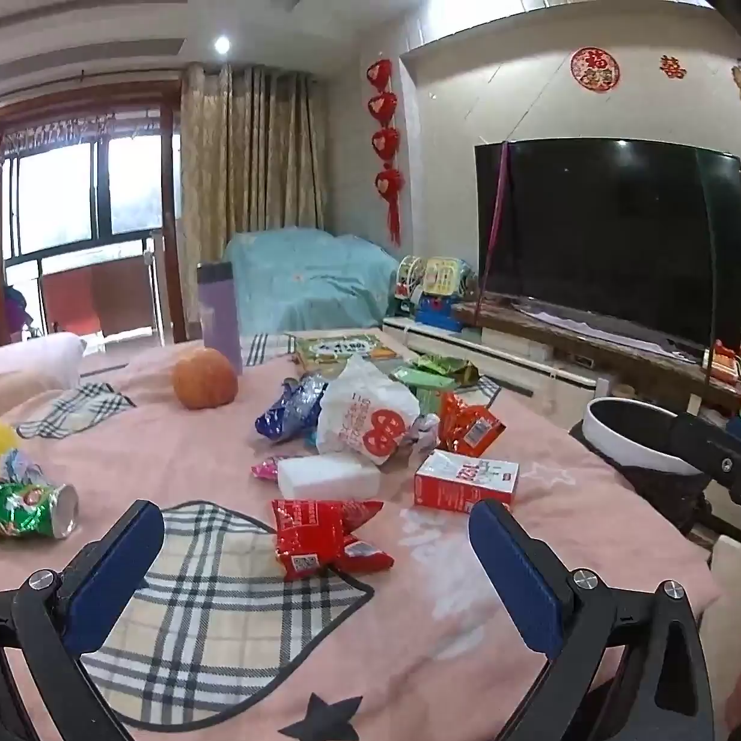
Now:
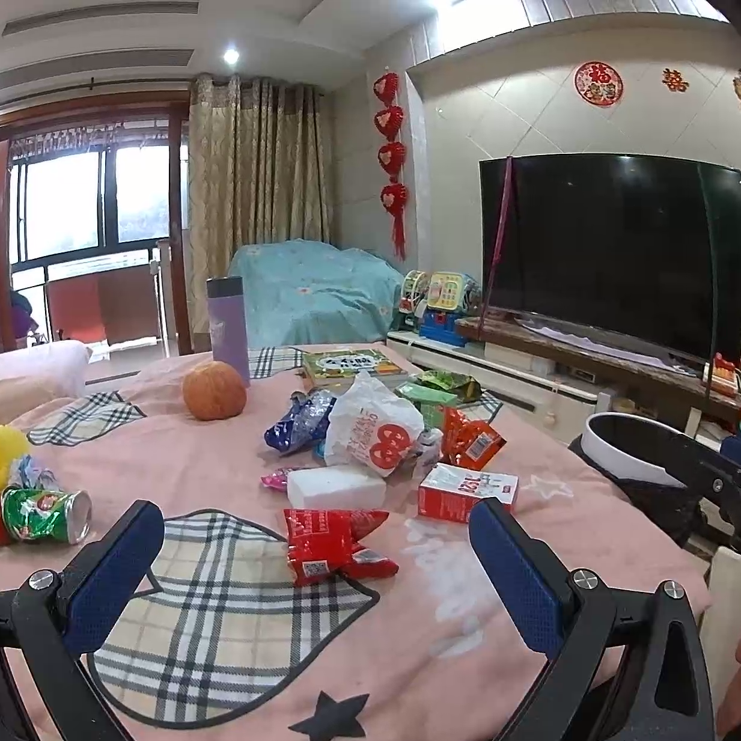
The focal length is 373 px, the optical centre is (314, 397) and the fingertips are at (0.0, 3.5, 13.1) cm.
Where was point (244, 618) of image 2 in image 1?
[232, 615]
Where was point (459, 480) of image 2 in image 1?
[457, 468]
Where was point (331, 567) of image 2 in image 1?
[321, 561]
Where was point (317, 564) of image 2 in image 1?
[307, 558]
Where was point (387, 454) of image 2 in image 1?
[382, 441]
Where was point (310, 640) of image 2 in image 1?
[301, 639]
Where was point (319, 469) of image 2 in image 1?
[311, 457]
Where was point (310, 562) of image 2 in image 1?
[299, 556]
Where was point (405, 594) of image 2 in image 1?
[401, 588]
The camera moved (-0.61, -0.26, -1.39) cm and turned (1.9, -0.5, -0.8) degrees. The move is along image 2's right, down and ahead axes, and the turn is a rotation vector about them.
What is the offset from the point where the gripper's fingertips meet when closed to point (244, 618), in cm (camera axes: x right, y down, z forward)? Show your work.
Match in image 1: (232, 615)
Lens distortion: too large to triangulate
Depth ≈ 21.4 cm
Right of the camera ≈ -4.7 cm
Down from the camera ≈ 14.8 cm
Offset = (right, down, depth) - fingertips = (-4.7, 14.8, 21.4) - (0.0, 3.5, 13.1) = (-4.7, 11.3, 8.3) cm
If I closed now, would that point be between the fingertips? no
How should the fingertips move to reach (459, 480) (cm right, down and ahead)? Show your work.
Match in image 1: (457, 468)
Lens distortion: small
With the camera's turn undone = (457, 468) rotated by (-1.9, 0.5, 0.8) degrees = (461, 483)
Parallax in y = 483 - 480 = 3 px, too small to triangulate
Depth ≈ 30.9 cm
Right of the camera ≈ 13.0 cm
Down from the camera ≈ 7.5 cm
Offset = (right, down, depth) - fingertips = (13.0, 7.5, 30.9) - (0.0, 3.5, 13.1) = (13.0, 4.0, 17.8) cm
If I closed now, would that point be between the fingertips? no
